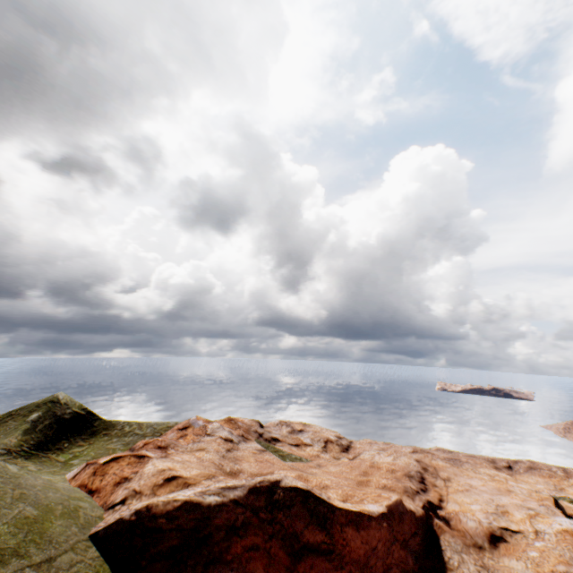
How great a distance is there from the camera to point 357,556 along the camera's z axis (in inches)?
650

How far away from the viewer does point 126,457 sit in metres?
19.1

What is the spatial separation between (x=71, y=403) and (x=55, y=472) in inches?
340

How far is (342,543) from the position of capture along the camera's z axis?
1650cm

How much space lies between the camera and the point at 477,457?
151ft

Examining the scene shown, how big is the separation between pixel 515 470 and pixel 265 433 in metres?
40.1

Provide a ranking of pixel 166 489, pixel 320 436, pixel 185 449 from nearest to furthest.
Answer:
1. pixel 166 489
2. pixel 185 449
3. pixel 320 436

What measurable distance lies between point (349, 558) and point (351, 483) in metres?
11.6

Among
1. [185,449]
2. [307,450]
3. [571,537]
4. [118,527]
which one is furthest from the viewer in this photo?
[307,450]

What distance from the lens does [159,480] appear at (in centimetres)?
1648

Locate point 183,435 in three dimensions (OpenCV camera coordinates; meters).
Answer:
(-9.44, 13.72, 26.38)

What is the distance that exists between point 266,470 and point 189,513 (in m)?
9.95

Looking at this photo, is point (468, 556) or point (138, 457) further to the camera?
point (468, 556)

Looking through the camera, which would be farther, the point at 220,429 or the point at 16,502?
the point at 220,429

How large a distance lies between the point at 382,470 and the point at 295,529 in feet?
62.2

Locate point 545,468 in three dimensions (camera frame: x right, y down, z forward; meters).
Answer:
(40.77, 28.66, 45.06)

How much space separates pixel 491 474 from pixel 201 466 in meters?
38.7

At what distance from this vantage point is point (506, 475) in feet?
127

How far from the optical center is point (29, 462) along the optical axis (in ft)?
76.6

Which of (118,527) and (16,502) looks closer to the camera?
(16,502)

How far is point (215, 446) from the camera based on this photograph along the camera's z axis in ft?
78.8

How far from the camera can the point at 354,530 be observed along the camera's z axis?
17078 mm

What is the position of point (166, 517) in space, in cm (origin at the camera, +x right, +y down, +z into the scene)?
(-588, 1134, 1409)
